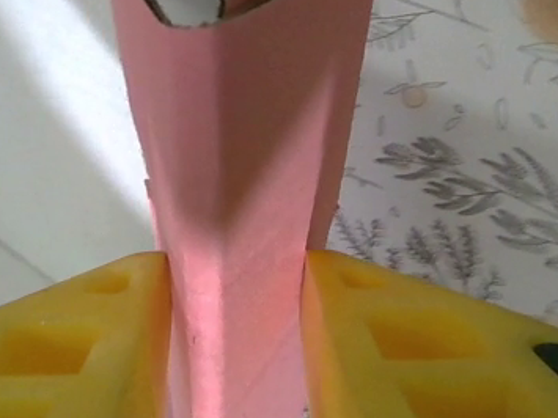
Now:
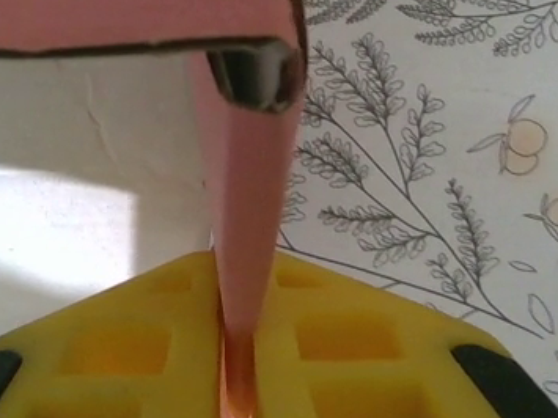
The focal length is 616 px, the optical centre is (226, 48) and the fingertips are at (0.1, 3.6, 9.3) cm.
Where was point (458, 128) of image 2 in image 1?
[511, 301]
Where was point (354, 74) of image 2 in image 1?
[455, 244]
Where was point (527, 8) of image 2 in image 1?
out of view
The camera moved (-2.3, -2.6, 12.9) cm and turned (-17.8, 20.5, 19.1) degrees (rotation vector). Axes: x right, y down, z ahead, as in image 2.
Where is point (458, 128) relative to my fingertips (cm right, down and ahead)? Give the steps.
Match in image 1: (511, 301)
Lens distortion: small
With the camera's turn undone = (511, 301) rotated by (17.8, -20.5, -19.1) degrees = (293, 28)
Shift in x = 293 - 458 = -165 px
Pixels from centre = 293 - 226 = 67 px
Depth = (focal length * move right - pixels from centre * move ahead) / shift = (616 * (-2.3) - 67 * 12.9) / (-165) = (-1416.8 - 864.3) / (-165) = -2281.1 / (-165) = 13.8 cm
Right of the camera = (x - centre x) * depth / focal length = (458 - 226) * 13.8 / 616 = 5.2 cm
Down from the camera = (y - centre y) * depth / focal length = (128 - 48) * 13.8 / 616 = 1.8 cm
From the fingertips = (right, down, depth) - fingertips = (5.2, 1.8, 13.8) - (0.1, 3.6, 9.3) = (5.1, -1.8, 4.5) cm
If I closed now, would that point be between the fingertips? no
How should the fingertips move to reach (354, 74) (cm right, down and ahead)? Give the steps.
Match in image 1: (455, 244)
Lens distortion: small
With the camera's turn undone = (455, 244) rotated by (17.8, -20.5, -19.1) degrees = (239, 0)
Shift in x = 239 - 354 = -115 px
Pixels from centre = 239 - 226 = 13 px
Depth = (focal length * move right - pixels from centre * move ahead) / shift = (616 * (-2.3) - 13 * 12.9) / (-115) = (-1416.8 - 167.7) / (-115) = -1584.5 / (-115) = 13.8 cm
Right of the camera = (x - centre x) * depth / focal length = (354 - 226) * 13.8 / 616 = 2.9 cm
Down from the camera = (y - centre y) * depth / focal length = (74 - 48) * 13.8 / 616 = 0.6 cm
From the fingertips = (right, down, depth) - fingertips = (2.9, 0.6, 13.8) - (0.1, 3.6, 9.3) = (2.8, -3.0, 4.5) cm
If I closed now, would that point be between the fingertips? no
